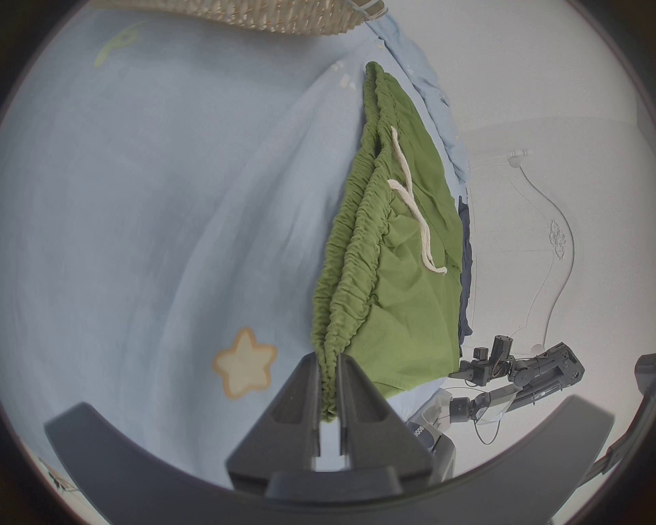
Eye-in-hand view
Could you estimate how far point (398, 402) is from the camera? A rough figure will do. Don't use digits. two hundred twenty millimetres
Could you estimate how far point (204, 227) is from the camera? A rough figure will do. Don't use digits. sixty-seven millimetres
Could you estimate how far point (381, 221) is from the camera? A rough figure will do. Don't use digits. one hundred seventeen millimetres
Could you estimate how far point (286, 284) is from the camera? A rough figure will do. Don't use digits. ninety-six millimetres
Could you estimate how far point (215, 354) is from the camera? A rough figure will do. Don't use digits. sixty-eight millimetres
